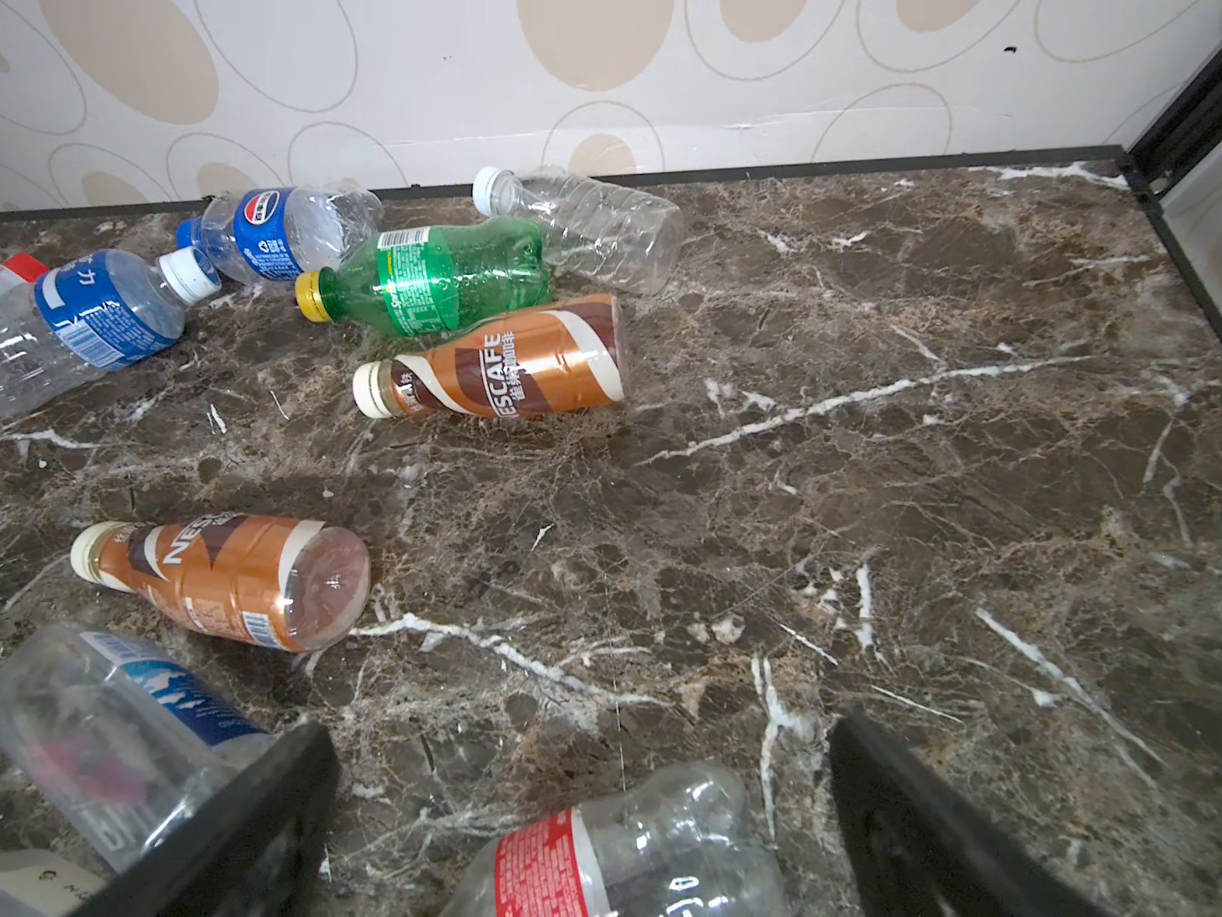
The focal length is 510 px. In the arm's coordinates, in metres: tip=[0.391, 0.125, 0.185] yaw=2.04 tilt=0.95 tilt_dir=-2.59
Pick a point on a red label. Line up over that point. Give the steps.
Red label: pixel (541, 878)
Going straight down, the gripper lands at: (616, 741)
Gap right in the image ≈ -0.026 m
Gap up in the image ≈ -0.041 m
Image right, in the arm's axes = (cos(yaw), sin(yaw)) = (cos(2.04), sin(2.04)) = (-0.452, 0.892)
Image up, in the arm's axes = (-sin(yaw), cos(yaw)) = (-0.892, -0.452)
Move = gap right · image right + gap up · image up = -0.026 · (-0.452, 0.892) + (-0.041) · (-0.892, -0.452) = (0.048, -0.005) m
New position = tip + move = (0.391, 0.125) + (0.048, -0.005) = (0.439, 0.120) m
Length of the move = √(0.048² + (-0.005)²) = 0.048 m
Lined up already (within 0.02 m)? 0.048 ≥ 0.02, so no
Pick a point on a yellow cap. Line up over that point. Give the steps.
Yellow cap: pixel (312, 297)
Going straight down, the gripper lands at: (616, 741)
Gap right in the image ≈ -0.182 m
Gap up in the image ≈ 0.234 m
Image right, in the arm's axes = (cos(yaw), sin(yaw)) = (cos(2.04), sin(2.04)) = (-0.452, 0.892)
Image up, in the arm's axes = (-sin(yaw), cos(yaw)) = (-0.892, -0.452)
Move = gap right · image right + gap up · image up = -0.182 · (-0.452, 0.892) + 0.234 · (-0.892, -0.452) = (-0.126, -0.268) m
New position = tip + move = (0.391, 0.125) + (-0.126, -0.268) = (0.265, -0.143) m
Length of the move = √((-0.126)² + (-0.268)²) = 0.296 m
Lined up already (within 0.02 m)? 0.296 ≥ 0.02, so no
